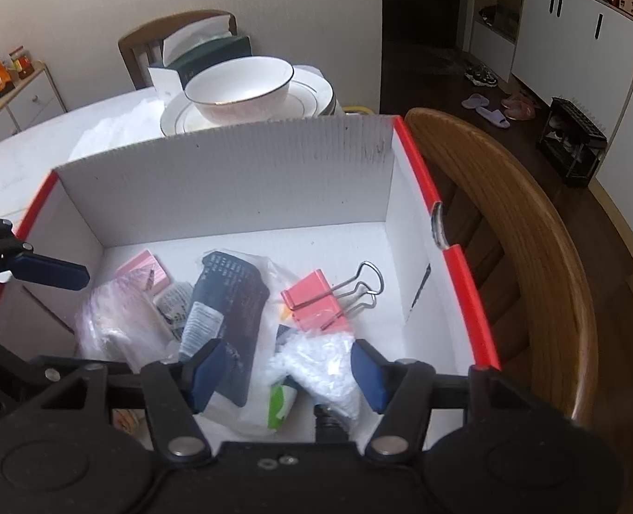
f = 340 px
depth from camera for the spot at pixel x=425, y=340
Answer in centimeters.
About 19.6 cm.
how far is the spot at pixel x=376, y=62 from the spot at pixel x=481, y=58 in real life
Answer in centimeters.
About 178.0 cm.
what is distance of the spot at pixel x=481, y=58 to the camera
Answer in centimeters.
About 224.9 cm.
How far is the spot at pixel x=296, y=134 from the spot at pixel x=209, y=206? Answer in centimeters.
About 9.9 cm.
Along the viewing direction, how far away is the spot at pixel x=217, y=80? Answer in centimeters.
About 35.0 cm.
